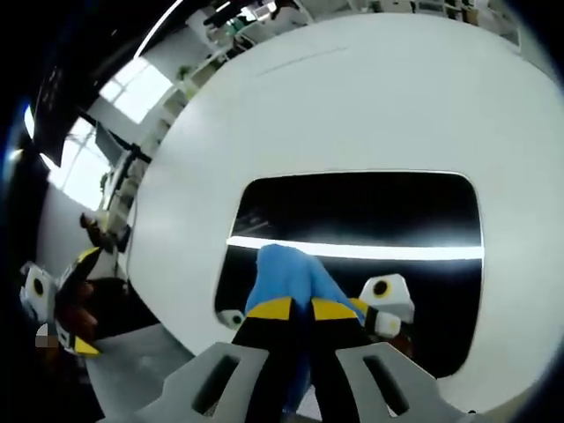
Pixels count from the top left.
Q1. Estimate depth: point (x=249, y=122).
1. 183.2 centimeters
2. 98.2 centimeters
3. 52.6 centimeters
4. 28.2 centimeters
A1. 4

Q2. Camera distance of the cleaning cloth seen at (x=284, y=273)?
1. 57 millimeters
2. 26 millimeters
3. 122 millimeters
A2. 3

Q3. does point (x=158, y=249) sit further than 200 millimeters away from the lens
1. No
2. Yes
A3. 2

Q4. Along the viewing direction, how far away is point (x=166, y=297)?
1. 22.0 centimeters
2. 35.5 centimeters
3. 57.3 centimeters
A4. 1

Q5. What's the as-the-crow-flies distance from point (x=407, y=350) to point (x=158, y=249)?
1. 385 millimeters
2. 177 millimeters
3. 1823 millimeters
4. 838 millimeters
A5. 1

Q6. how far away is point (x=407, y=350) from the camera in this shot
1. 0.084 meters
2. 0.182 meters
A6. 1

